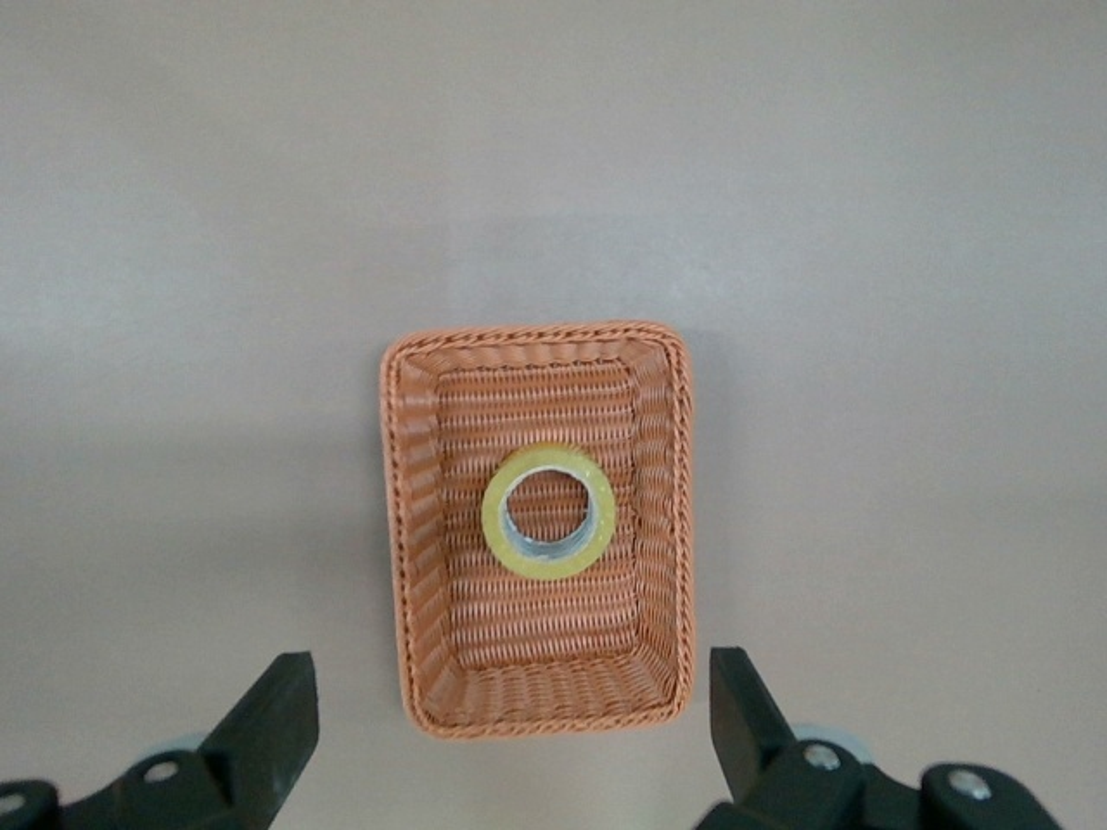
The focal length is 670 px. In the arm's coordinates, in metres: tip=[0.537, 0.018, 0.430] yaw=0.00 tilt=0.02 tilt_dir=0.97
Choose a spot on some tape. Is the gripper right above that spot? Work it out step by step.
Tape: pixel (549, 512)
Where the gripper would land: (535, 436)
Error right in the picture ~ 0.011 m
Error up in the picture ~ -0.069 m
Picture right, in the arm's axes = (cos(yaw), sin(yaw)) = (cos(0.00), sin(0.00)) = (1.000, 0.000)
Picture up, in the arm's axes = (-sin(yaw), cos(yaw)) = (0.000, 1.000)
Move = error right * picture right + error up * picture up = 0.011 * (1.000, 0.000) + (-0.069) * (0.000, 1.000) = (0.011, -0.069) m
Target = tip + move = (0.537, 0.018) + (0.011, -0.069) = (0.548, -0.051) m
Length of the move = sqrt(0.011**2 + (-0.069)**2) = 0.070 m
Lined up (within 0.02 m)? 0.070 >= 0.02, so no
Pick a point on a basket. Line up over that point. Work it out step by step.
Basket: pixel (403, 519)
Where the gripper would land: (535, 436)
Error right in the picture ~ -0.106 m
Error up in the picture ~ -0.059 m
Picture right, in the arm's axes = (cos(yaw), sin(yaw)) = (cos(0.00), sin(0.00)) = (1.000, 0.000)
Picture up, in the arm's axes = (-sin(yaw), cos(yaw)) = (0.000, 1.000)
Move = error right * picture right + error up * picture up = -0.106 * (1.000, 0.000) + (-0.059) * (0.000, 1.000) = (-0.106, -0.059) m
Target = tip + move = (0.537, 0.018) + (-0.106, -0.059) = (0.431, -0.041) m
Length of the move = sqrt((-0.106)**2 + (-0.059)**2) = 0.121 m
Lined up before the move (within 0.02 m)? 0.121 >= 0.02, so no
